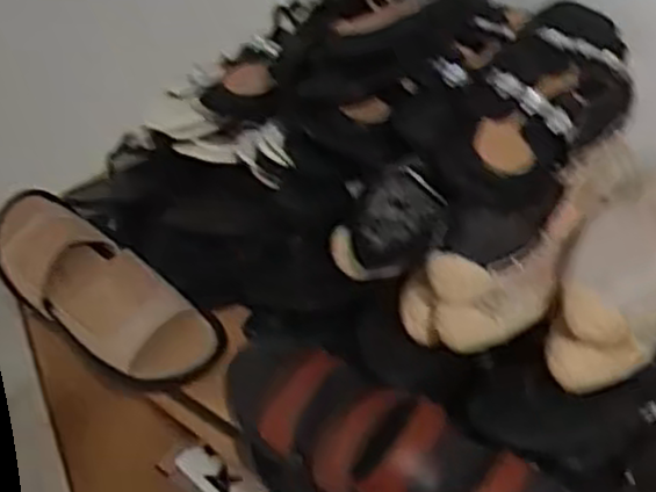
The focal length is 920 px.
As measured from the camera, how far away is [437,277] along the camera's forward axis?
0.740 m

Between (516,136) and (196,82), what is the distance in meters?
0.382

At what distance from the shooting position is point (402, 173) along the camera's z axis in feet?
2.702

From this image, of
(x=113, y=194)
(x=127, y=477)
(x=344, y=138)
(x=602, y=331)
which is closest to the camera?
(x=602, y=331)

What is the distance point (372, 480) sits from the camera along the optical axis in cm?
70.1

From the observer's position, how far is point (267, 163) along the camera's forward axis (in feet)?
3.072

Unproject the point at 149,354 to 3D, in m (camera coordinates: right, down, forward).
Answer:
(-0.165, 0.100, 0.860)

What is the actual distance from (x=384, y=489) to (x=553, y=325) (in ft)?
0.636

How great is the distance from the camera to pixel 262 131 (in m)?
0.940

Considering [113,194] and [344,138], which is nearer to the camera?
[344,138]

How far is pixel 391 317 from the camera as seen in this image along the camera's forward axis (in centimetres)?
87.5

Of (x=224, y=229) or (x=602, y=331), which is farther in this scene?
(x=224, y=229)

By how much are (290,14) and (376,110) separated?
22.6cm

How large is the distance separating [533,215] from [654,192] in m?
0.111

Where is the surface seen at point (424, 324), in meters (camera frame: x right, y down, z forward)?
(0.083, 0.068, 0.792)

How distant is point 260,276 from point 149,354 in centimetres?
13.1

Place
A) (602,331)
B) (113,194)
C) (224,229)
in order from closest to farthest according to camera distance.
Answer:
(602,331)
(224,229)
(113,194)

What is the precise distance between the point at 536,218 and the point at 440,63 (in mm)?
157

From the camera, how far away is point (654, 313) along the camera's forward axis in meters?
0.721

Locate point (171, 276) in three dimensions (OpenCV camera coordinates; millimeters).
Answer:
(-155, 30, 920)

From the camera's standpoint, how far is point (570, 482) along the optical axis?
0.737m

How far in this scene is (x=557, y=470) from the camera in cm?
73.9

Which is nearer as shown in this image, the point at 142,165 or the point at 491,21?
the point at 491,21
